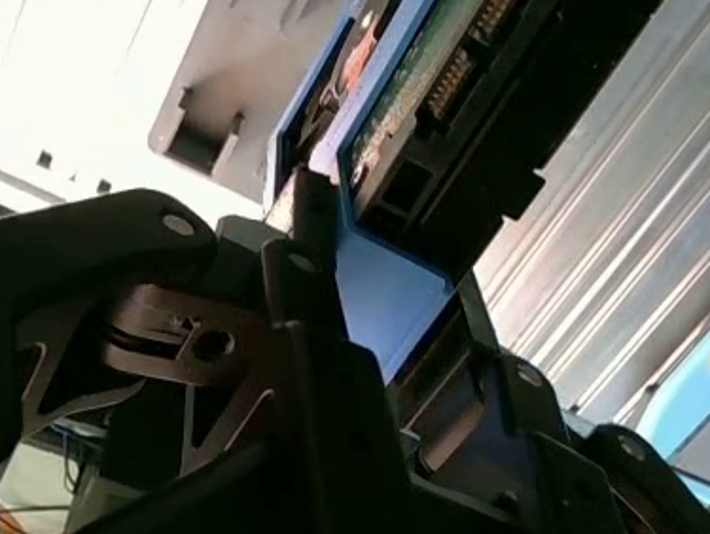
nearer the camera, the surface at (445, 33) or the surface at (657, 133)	surface at (445, 33)
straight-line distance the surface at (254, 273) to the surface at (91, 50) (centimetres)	38
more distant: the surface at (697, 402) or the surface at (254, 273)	surface at (697, 402)
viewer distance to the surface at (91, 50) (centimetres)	44
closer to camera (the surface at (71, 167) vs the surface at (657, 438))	surface at (71, 167)
